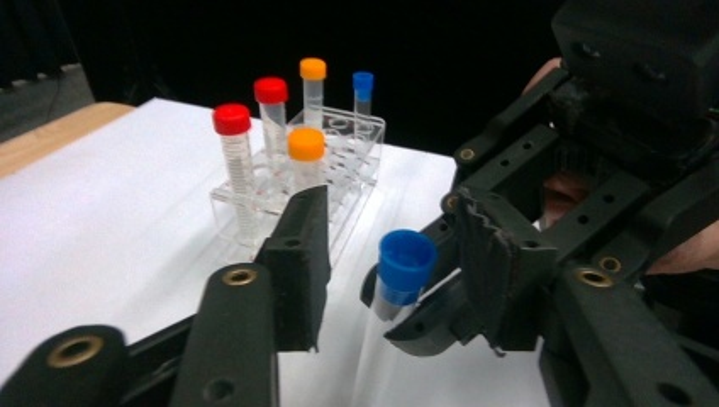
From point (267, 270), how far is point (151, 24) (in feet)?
4.536

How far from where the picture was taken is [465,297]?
114 millimetres

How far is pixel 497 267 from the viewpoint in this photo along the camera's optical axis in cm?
7.5

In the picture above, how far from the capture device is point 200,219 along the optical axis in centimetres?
32.3

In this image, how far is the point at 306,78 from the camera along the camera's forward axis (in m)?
0.307

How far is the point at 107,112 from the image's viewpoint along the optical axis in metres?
0.503

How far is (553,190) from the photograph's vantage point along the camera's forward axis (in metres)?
0.158

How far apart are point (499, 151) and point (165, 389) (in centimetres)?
13.4

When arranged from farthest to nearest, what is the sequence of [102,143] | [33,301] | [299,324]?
[102,143] > [33,301] > [299,324]

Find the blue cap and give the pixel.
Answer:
(404, 258)

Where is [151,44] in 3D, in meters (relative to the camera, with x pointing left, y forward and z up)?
(0.685, 1.210, 0.526)

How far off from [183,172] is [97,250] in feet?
0.384

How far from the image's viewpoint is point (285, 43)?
99.1cm

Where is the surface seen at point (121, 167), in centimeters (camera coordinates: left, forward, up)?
(24.3, 37.5, 3.7)

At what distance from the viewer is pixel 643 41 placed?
0.099m

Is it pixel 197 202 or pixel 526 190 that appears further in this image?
pixel 197 202

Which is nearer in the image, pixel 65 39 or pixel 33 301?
pixel 33 301

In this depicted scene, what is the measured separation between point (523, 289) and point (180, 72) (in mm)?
1402
